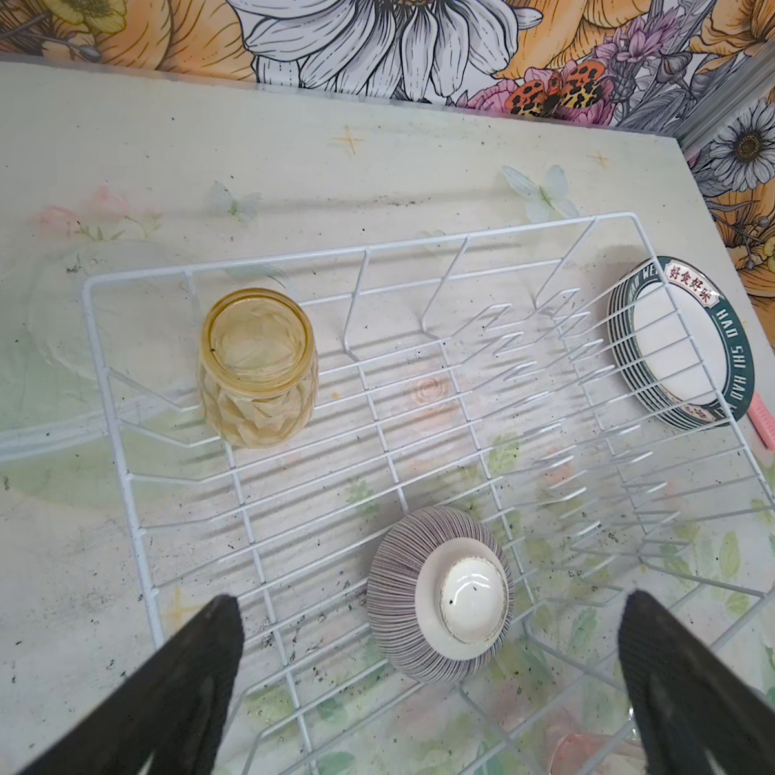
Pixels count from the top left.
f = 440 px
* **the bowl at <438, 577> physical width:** 9.9 cm
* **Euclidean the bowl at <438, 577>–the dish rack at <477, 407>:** 17.4 cm
